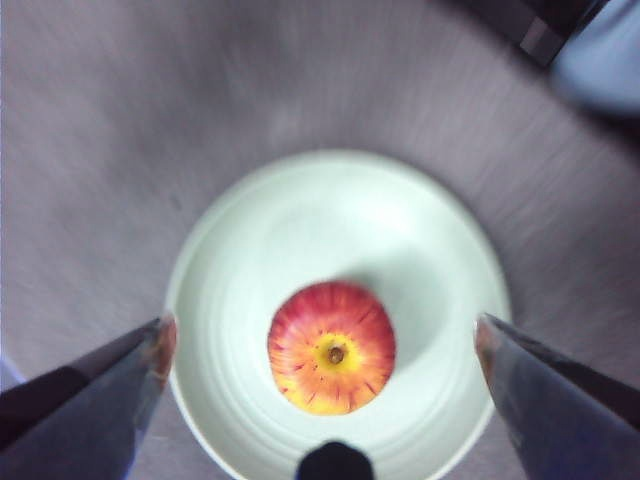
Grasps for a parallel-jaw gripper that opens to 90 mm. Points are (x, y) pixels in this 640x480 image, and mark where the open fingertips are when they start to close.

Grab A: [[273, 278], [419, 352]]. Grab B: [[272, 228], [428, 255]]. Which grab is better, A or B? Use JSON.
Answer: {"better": "A", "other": "misses"}

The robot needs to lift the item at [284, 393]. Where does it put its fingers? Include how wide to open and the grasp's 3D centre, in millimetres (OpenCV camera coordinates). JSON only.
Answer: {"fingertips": [[253, 327], [412, 358]], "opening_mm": 87, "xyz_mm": [2, 56, 243]}

